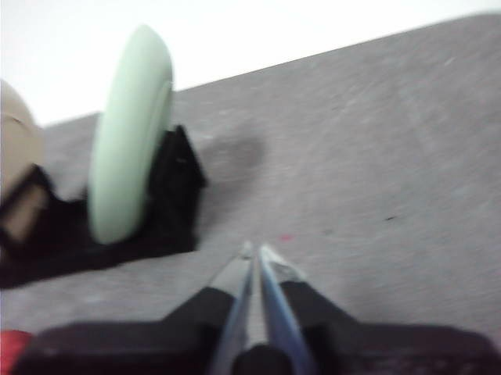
To aim the arm at the green plate at (129, 133), jog it 0.087 m to the left and 0.019 m up.
To line the gripper up with the apple at (9, 344), it should move 0.145 m to the left and 0.089 m down.
Measured along the approach axis, the fingertips are short of the green plate at (129, 133) by 0.126 m.
The fingertips would come level with the apple at (9, 344) after a forward move of 0.043 m.
